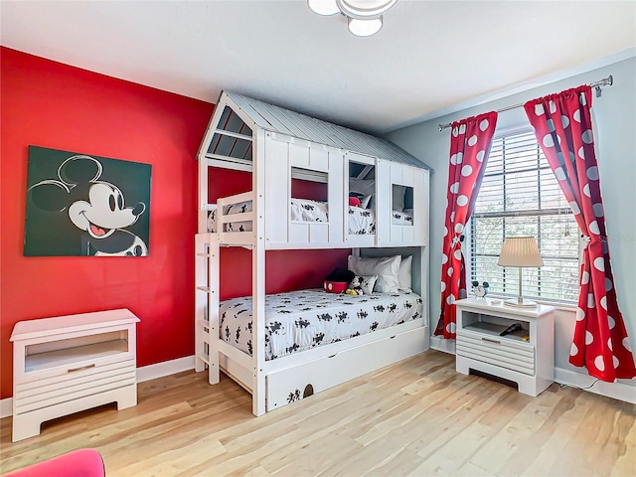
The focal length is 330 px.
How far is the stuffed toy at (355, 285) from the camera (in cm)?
347.4
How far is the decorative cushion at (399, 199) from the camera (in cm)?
349.6
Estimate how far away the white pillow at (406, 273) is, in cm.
359.4
